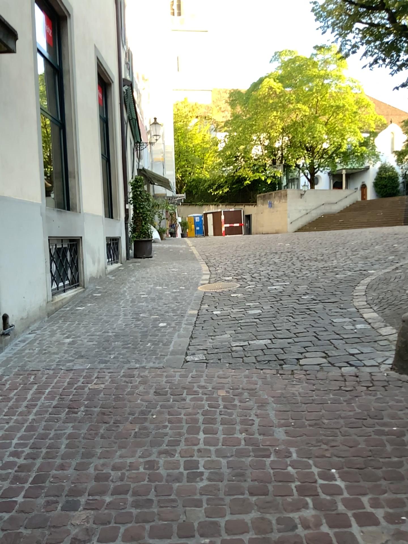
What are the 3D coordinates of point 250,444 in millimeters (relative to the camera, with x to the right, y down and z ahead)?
(268, 1002, 2533)

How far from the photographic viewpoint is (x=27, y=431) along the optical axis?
2.79 meters

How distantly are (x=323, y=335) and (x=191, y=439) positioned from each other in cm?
223

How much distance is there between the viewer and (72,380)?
3.56 metres

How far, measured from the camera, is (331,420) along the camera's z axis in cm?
276

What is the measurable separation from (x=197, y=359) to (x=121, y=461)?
1692mm

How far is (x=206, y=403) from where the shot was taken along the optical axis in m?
3.08

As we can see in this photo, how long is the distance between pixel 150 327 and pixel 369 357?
2258 millimetres

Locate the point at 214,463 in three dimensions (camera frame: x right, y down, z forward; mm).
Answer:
(60, 1034, 2361)

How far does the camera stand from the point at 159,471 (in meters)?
2.31

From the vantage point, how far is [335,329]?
15.0ft

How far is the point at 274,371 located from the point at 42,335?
2.45m

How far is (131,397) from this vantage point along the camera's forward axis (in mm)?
3227

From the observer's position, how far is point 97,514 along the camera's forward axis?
2.01 m

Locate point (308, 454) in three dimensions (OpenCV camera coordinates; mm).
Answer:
(561, 1008, 2404)

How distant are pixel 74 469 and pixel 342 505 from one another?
4.40 ft

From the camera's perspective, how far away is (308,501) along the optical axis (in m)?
2.04
